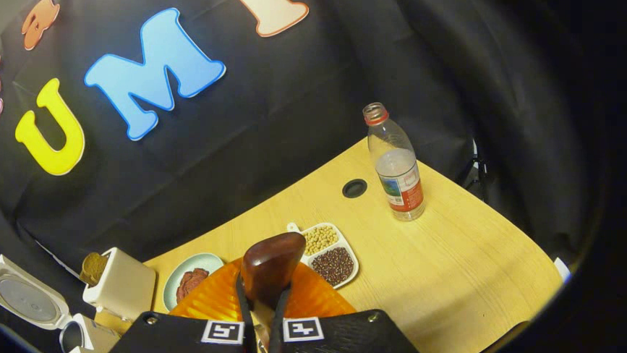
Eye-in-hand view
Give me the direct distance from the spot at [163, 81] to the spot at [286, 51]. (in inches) 13.3
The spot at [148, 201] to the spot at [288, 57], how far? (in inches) 25.2
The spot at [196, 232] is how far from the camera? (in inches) 27.0
